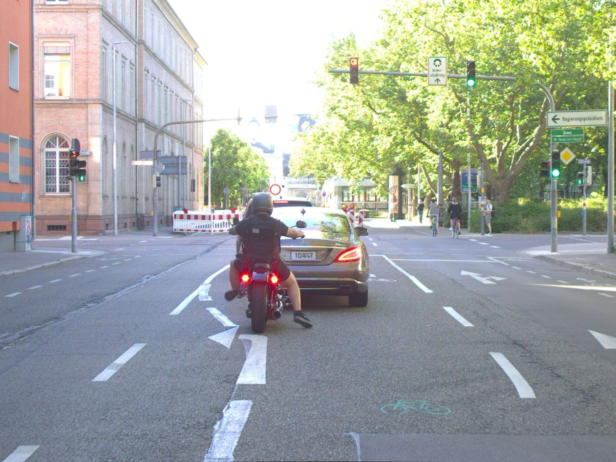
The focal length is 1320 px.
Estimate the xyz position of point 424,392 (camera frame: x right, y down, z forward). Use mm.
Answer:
(950, 1299, 10712)

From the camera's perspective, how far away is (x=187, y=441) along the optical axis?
27.8 ft

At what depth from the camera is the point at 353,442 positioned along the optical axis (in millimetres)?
8418

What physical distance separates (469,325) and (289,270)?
2.58 m

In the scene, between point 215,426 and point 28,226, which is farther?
point 28,226

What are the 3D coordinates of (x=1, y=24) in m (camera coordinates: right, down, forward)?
(-8.45, -5.66, 36.40)

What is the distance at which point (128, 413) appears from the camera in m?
9.50

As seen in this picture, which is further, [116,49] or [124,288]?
[116,49]

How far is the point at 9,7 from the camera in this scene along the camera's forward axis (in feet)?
122

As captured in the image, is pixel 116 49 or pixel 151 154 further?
pixel 151 154

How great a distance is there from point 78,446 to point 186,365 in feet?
13.4

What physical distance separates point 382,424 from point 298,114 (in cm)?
5362

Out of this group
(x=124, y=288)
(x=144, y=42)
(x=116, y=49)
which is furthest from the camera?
(x=144, y=42)

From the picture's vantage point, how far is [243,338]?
576 inches

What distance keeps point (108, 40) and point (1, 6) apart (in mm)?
22437

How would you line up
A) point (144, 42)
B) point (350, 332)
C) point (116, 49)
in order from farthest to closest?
point (144, 42) → point (116, 49) → point (350, 332)

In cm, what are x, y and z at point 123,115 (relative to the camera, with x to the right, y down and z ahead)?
(-871, -540, 6214)

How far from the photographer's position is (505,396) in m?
10.5

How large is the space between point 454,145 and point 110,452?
72.2m

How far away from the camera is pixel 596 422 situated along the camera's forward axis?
9.28 m

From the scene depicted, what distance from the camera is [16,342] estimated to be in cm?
1498

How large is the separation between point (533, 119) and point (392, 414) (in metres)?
57.8

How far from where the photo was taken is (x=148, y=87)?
70636 millimetres
